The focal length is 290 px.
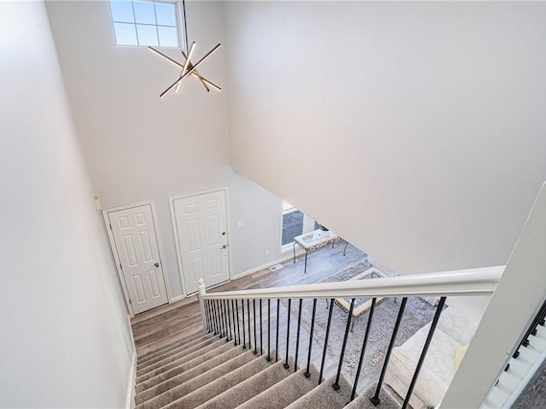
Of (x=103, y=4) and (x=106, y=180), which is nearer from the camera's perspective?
(x=103, y=4)

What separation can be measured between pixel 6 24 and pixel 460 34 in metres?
2.32

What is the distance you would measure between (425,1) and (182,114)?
3.12m

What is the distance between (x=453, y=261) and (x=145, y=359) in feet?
12.1

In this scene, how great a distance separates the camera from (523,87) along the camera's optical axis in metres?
1.44

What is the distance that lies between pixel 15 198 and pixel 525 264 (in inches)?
58.8

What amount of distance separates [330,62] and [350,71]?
252mm

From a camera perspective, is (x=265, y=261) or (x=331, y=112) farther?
(x=265, y=261)

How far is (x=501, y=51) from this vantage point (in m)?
1.48

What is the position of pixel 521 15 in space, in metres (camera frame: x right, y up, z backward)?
(1.20, 0.91, -1.39)

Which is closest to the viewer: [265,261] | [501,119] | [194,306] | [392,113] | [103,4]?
[501,119]

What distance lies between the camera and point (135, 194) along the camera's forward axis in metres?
4.03

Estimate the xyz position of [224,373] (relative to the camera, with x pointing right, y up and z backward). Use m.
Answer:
(-0.39, -1.35, -2.29)

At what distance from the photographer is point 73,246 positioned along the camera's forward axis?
1758 mm

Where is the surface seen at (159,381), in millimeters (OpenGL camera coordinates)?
(-1019, -1595, -2567)

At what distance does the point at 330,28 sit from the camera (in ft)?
7.74

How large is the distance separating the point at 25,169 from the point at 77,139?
2339 mm

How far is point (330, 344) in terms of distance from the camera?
401cm

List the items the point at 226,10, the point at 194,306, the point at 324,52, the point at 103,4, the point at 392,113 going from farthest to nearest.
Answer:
the point at 194,306 > the point at 226,10 > the point at 103,4 > the point at 324,52 > the point at 392,113

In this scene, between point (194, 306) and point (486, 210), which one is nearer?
point (486, 210)

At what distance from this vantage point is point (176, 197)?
436cm

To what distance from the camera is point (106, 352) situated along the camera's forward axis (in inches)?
77.4

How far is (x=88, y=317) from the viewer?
1718mm
